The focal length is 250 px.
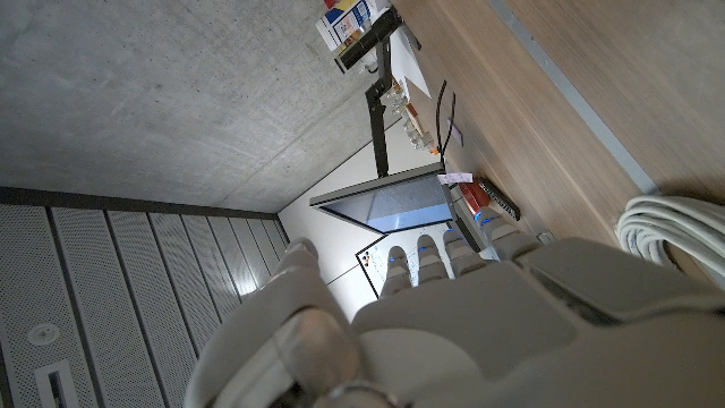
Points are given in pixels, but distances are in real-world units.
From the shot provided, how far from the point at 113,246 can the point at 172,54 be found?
90.6cm

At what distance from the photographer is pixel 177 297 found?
1368 millimetres

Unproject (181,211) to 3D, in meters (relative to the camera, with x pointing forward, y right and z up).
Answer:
(1.676, -1.215, 0.033)

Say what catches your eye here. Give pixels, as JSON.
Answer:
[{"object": "white coiled cable", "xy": [674, 230]}]

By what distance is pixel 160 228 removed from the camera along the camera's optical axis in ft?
4.876

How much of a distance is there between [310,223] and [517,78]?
233.1 cm

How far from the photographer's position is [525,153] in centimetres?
39.7

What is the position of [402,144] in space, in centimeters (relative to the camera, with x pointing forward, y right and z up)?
(234.1, 36.4, 61.9)

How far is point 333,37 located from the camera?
3.182ft

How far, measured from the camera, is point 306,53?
1.248 meters

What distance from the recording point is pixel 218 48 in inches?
39.62

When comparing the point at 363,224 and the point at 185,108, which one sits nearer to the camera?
the point at 363,224

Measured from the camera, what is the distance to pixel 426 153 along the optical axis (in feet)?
7.468

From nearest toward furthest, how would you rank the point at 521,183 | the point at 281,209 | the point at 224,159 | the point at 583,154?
1. the point at 583,154
2. the point at 521,183
3. the point at 224,159
4. the point at 281,209

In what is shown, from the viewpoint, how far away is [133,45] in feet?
2.795

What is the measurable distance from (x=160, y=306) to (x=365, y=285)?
1491mm

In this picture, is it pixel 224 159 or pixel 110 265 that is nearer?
pixel 110 265

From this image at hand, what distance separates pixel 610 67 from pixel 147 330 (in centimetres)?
166.2
